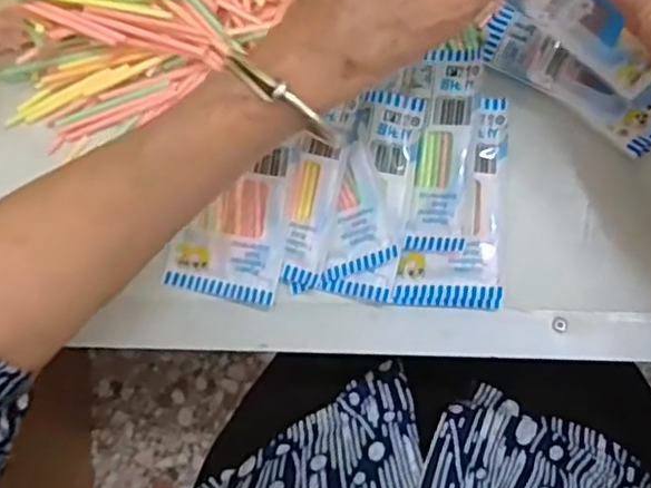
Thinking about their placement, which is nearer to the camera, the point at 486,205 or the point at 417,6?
the point at 417,6

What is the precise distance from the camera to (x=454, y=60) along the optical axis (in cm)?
35.9

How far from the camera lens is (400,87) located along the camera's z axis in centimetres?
37.4

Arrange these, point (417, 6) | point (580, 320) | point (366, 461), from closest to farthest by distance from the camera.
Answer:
point (417, 6)
point (580, 320)
point (366, 461)

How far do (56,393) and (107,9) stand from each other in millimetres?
795

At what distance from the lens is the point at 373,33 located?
0.248m

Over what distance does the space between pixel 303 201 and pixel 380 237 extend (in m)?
0.044

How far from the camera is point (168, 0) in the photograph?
38.6 cm

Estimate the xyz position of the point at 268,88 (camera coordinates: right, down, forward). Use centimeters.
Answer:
(-1.9, -5.6, 25.6)

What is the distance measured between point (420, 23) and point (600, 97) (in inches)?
5.78

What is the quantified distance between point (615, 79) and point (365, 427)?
0.803 feet

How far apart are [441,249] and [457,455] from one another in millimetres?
121

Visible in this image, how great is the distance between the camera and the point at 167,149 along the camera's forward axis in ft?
0.889

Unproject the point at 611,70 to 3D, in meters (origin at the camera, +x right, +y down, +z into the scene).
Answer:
(0.134, -0.081, 0.310)

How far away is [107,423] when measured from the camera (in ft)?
3.520

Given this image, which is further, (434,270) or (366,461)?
(366,461)

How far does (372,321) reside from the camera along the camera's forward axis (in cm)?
37.0

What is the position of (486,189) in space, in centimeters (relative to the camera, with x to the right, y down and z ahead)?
(8.3, -2.8, 35.3)

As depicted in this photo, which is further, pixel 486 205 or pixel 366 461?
pixel 366 461

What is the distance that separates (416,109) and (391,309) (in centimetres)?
10.4

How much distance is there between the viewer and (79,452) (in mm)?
1067

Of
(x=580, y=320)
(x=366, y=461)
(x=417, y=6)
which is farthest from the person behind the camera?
(x=366, y=461)

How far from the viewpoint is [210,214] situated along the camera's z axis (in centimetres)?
38.7
